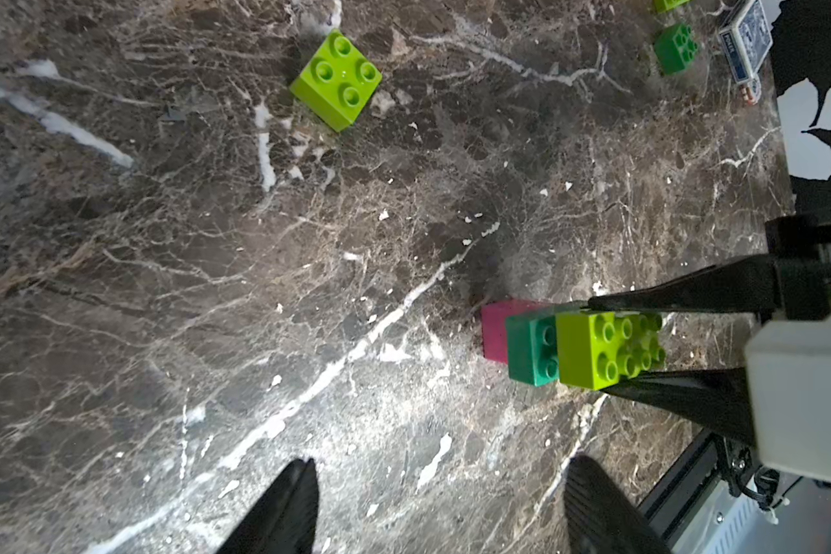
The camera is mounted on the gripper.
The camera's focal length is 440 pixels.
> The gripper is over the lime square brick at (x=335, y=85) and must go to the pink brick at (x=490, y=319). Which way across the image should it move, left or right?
right
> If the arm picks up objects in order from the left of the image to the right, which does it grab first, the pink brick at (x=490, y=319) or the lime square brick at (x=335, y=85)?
the lime square brick
